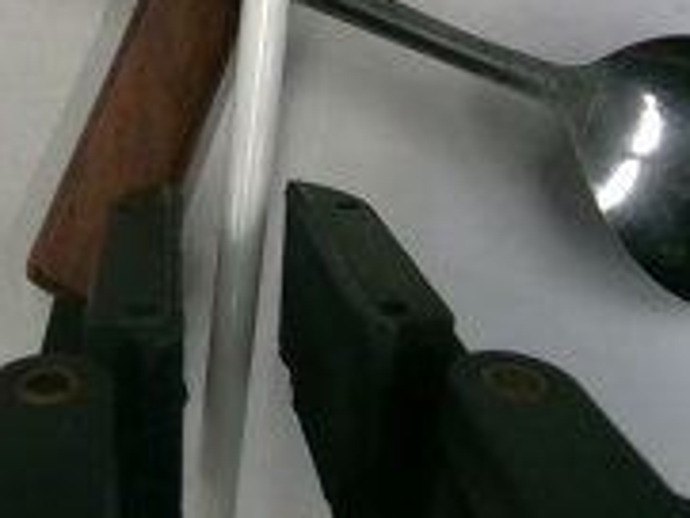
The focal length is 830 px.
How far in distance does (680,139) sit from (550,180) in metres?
0.018

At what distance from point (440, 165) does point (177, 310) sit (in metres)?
0.068

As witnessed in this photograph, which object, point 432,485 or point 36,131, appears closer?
point 432,485

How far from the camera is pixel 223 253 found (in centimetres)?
9.4

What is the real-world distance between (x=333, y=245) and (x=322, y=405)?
0.055 ft

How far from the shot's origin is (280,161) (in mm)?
125

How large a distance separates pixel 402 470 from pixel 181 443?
0.067 ft

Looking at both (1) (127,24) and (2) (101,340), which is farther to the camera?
(1) (127,24)

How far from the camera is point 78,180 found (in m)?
0.108

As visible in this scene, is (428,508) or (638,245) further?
(638,245)

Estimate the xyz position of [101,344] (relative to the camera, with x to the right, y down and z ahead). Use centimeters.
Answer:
(-2.1, 0.8, 7.0)

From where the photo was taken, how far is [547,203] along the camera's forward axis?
137 mm

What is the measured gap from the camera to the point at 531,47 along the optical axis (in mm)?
136

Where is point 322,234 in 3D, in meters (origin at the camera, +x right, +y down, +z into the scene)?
(-0.003, -0.003, 0.088)

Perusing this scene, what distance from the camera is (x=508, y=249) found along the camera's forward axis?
136 millimetres

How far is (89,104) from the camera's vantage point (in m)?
0.118

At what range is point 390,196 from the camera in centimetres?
13.0

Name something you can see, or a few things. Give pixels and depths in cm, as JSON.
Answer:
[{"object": "spoon", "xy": [669, 165], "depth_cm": 13.1}]
